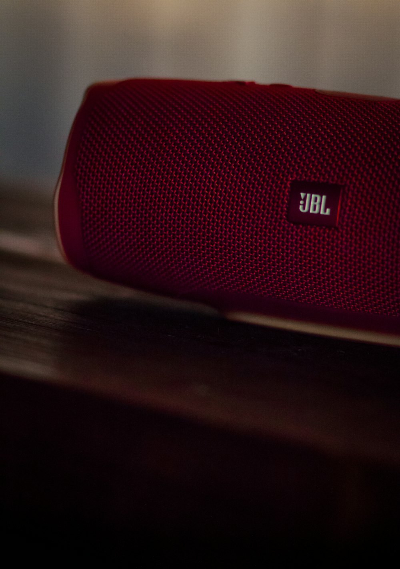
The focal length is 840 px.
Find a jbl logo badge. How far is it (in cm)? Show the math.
Location: (315, 203)
Endpoints: (289, 200), (338, 206)
Span in the image = √((338 − 289)² + (206 − 200)²) = 49 px
Real span ≈ 2.0 cm
Distance = focal length × real span ÷ span in the image = 840 × 2.0 ÷ 49 = 34.3 cm
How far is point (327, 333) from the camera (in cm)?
37.3
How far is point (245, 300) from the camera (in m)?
0.38
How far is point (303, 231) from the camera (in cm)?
34.6
